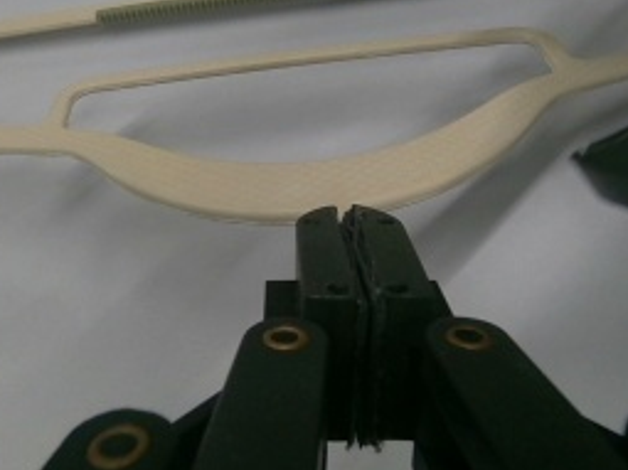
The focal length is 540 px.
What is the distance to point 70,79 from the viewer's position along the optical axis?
0.194m

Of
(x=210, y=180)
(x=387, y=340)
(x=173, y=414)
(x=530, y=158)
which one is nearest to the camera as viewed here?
(x=387, y=340)

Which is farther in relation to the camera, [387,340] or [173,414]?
[173,414]

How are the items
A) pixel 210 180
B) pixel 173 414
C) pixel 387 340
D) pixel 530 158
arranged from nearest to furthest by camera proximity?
1. pixel 387 340
2. pixel 210 180
3. pixel 173 414
4. pixel 530 158

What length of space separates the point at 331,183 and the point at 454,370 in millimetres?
47

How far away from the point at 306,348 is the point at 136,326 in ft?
0.334

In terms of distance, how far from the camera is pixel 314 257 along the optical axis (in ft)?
0.281

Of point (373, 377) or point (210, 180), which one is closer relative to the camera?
point (373, 377)

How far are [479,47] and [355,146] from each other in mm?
61

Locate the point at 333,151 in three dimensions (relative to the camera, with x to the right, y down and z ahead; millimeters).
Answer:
(6, -28, 177)

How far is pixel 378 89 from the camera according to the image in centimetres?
18.7

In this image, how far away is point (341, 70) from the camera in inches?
7.54

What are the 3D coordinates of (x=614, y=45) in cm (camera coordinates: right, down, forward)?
(10.5, -6.7, 19.0)

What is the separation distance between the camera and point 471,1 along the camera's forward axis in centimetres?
20.3

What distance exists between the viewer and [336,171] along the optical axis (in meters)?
0.101

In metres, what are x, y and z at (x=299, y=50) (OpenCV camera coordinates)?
(-0.006, -0.068, 0.193)

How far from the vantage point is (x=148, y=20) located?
204 mm

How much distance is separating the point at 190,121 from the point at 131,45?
0.045m

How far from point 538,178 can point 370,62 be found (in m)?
0.070

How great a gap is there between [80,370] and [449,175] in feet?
0.379

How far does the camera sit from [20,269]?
0.163 m

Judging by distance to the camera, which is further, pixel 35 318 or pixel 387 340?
pixel 35 318

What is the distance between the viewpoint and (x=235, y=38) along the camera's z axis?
0.199 m
